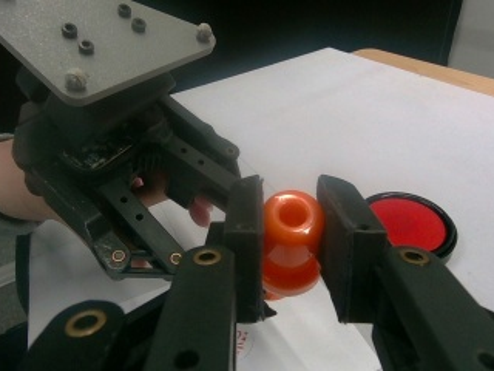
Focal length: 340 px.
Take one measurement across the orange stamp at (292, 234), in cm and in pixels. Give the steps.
Physical size: about 3.2 cm
Opposite edges: (291, 295), (294, 191)
Size in the image = sqrt((294 - 291)^2 + (295 - 191)^2) = 104 px
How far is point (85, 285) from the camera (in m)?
0.237
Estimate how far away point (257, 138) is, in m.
0.376
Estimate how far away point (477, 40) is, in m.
1.486
